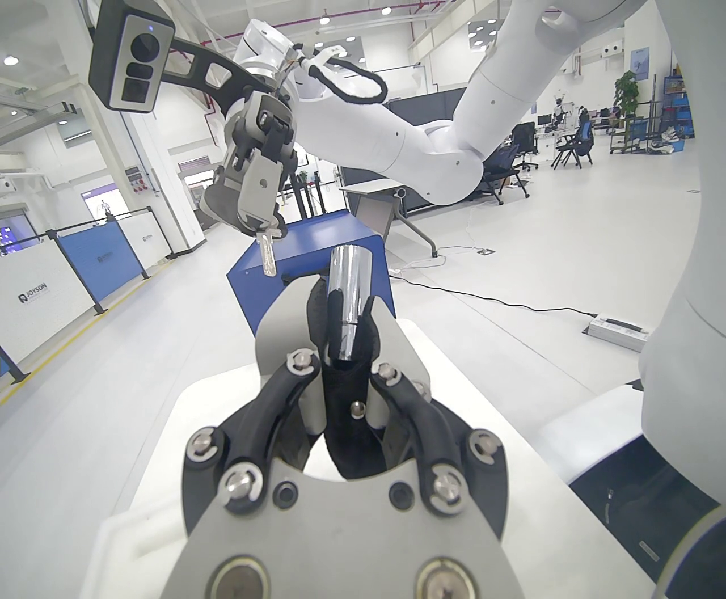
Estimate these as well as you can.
closer one? the spot at pixel 182,16 / the chrome cylinder @ 350,295
Answer:
chrome cylinder @ 350,295
Which is further off, the spot at pixel 525,212 or the spot at pixel 628,416?
Answer:
spot at pixel 525,212
how far past the spot at pixel 125,435 is the spot at pixel 438,257, depth-wise
[feet] Leave out the unit.
Answer:
4.0
How far is the spot at pixel 222,92 from me, looking through this camera in feet? Leave out the unit.
Answer:
0.7
The spot at pixel 191,367 is how far from the camera in feet? Leave out the unit.
Answer:
6.1
